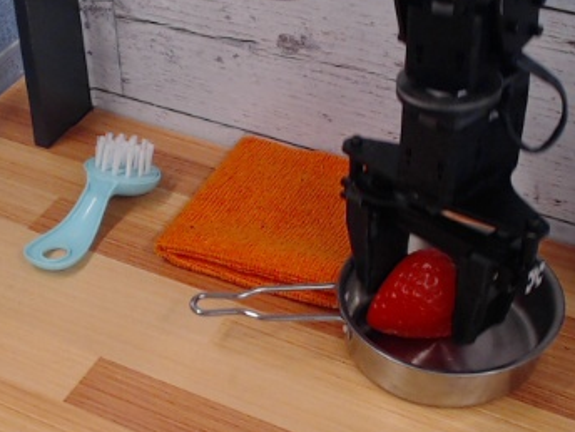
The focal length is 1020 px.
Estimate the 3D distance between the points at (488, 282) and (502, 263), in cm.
0.9
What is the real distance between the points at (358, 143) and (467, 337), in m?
0.10
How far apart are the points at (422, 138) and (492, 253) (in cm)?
5.4
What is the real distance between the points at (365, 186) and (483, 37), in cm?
9.5
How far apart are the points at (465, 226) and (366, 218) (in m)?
0.04
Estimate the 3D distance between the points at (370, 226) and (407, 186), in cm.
3.4
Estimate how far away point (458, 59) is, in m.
0.37
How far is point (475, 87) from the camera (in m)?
0.38
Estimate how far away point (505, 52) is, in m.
0.37
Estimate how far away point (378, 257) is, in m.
0.46
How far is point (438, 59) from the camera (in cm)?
37.8
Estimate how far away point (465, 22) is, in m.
0.36
